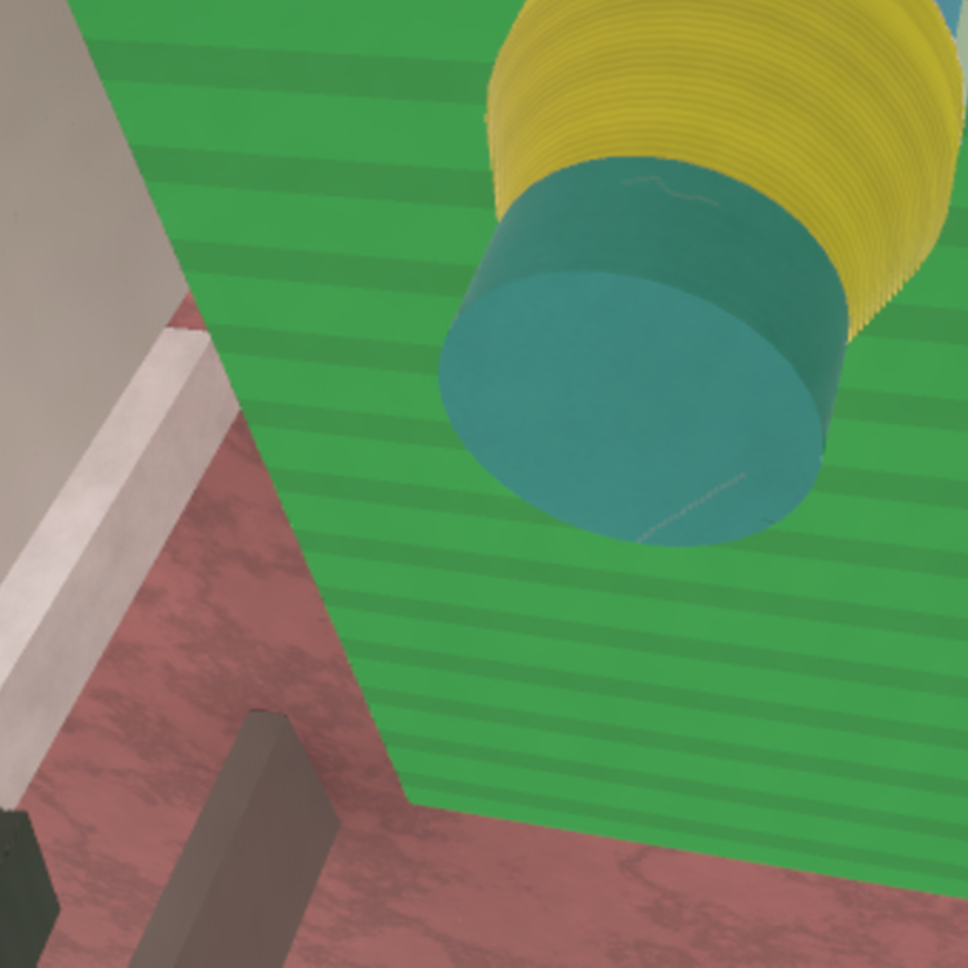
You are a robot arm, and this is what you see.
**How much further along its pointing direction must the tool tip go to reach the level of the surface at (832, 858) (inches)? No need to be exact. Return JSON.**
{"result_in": 7}

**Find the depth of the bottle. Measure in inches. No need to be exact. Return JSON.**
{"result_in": 4}

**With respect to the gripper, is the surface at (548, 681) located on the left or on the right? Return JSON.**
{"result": "left"}

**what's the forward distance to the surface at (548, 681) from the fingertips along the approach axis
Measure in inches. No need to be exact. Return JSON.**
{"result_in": 7}

